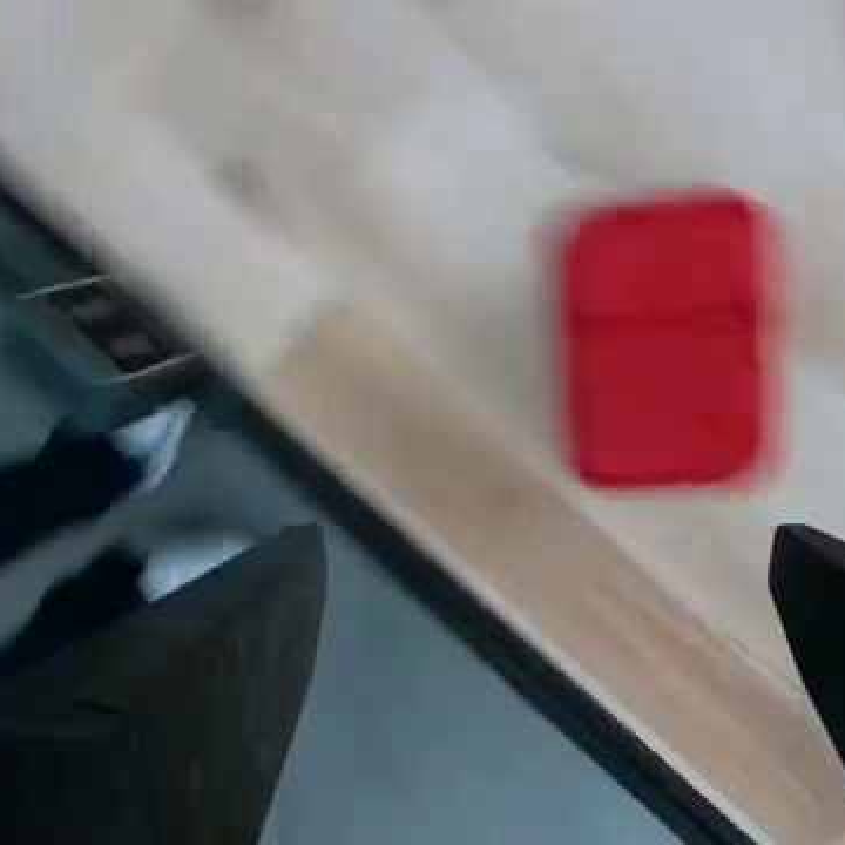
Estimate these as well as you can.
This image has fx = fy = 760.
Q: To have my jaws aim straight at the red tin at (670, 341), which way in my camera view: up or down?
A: up
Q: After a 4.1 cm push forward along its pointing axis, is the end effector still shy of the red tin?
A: yes
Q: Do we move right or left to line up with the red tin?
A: right
